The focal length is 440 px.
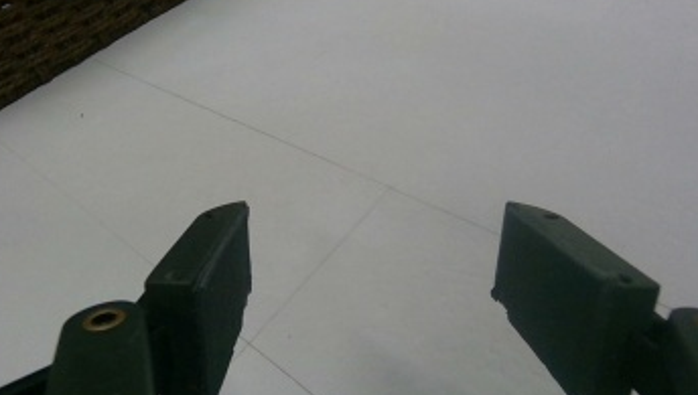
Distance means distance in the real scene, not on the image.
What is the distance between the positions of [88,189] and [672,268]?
0.885 ft

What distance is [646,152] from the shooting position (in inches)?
7.82

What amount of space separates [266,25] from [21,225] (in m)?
0.214

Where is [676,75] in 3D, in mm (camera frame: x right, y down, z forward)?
(167, -62, 232)

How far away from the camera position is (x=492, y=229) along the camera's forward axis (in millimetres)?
182

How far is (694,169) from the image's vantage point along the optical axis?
189 millimetres

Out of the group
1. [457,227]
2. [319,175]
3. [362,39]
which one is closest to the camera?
[457,227]

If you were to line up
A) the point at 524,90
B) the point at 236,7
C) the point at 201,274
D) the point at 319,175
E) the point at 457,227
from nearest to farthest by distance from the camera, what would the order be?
1. the point at 201,274
2. the point at 457,227
3. the point at 319,175
4. the point at 524,90
5. the point at 236,7

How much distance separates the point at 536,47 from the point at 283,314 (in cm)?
21.5

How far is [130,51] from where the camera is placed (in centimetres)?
33.8

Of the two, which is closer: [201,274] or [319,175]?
[201,274]

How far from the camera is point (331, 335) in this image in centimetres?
16.0

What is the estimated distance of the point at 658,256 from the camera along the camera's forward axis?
0.537 ft

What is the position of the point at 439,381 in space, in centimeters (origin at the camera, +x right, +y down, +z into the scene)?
(2.9, 6.0, 14.3)

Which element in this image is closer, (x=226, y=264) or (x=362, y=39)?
(x=226, y=264)

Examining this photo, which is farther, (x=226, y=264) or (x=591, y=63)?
(x=591, y=63)

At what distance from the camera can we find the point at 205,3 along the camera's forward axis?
1.251ft

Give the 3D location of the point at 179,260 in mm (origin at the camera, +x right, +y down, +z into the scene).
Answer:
(-29, 11, 73)

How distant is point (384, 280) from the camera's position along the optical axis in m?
0.172

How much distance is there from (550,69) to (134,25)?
31.9 centimetres

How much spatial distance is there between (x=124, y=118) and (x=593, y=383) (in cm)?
28.6

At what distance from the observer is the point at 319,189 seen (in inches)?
8.31

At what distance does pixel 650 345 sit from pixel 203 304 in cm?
6.8
